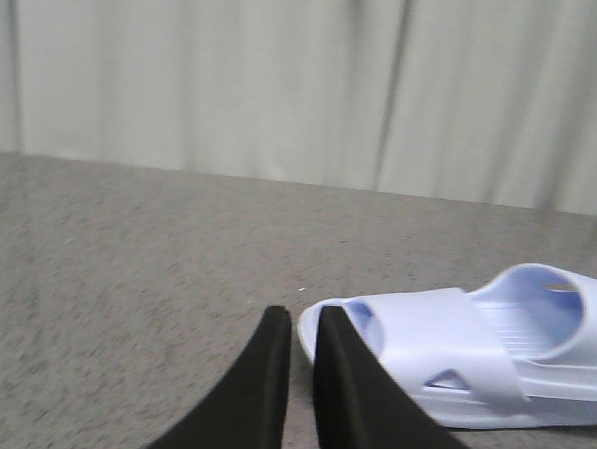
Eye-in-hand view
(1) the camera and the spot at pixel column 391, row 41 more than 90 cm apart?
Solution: No
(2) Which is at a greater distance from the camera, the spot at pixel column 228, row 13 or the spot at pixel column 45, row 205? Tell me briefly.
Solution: It would be the spot at pixel column 228, row 13.
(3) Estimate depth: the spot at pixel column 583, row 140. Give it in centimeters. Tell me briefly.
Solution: The depth is 71.8 cm.
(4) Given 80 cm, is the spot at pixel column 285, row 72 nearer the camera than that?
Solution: Yes
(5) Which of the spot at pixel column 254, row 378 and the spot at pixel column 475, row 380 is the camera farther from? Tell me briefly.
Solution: The spot at pixel column 475, row 380 lies farther out.
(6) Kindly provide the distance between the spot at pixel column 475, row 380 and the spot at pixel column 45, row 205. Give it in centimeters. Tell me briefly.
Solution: About 40.3 cm apart.
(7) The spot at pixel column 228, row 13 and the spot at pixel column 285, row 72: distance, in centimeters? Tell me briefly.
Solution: It comes to 9.2 cm.
